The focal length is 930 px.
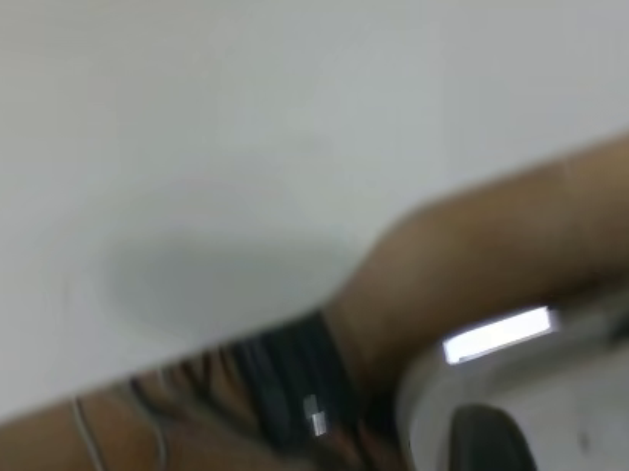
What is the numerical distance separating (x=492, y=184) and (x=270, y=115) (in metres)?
0.10

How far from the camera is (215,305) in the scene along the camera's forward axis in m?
0.38

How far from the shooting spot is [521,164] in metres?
0.38

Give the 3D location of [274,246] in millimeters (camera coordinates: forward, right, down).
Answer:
(375, -16, 5)

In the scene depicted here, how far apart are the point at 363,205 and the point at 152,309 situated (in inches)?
3.72

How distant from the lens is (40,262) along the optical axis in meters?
0.37

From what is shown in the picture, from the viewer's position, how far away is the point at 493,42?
1.242 feet

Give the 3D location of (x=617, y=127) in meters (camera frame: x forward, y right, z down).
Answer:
(0.383, 0.121, -0.043)

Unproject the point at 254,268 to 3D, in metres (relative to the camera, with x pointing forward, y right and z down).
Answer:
(0.375, -0.024, 0.013)

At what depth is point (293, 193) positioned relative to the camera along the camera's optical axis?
14.77 inches

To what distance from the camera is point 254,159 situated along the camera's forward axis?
14.72 inches

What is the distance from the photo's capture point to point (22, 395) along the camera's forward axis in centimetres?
37.0

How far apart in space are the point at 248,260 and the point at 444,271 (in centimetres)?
8.6

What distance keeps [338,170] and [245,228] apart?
0.04 metres

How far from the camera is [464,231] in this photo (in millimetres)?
399

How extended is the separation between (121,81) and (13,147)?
0.163ft

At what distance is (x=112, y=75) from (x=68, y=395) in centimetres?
12.8

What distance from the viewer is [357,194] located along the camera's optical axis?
377 millimetres
